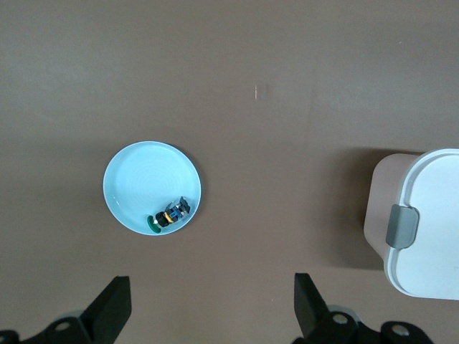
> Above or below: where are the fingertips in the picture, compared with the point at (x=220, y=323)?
above
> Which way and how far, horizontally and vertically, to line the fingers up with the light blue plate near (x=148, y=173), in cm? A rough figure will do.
left 15 cm, up 3 cm
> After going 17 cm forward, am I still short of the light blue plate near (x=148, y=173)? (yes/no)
yes
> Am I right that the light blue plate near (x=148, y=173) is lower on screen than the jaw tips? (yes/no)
no
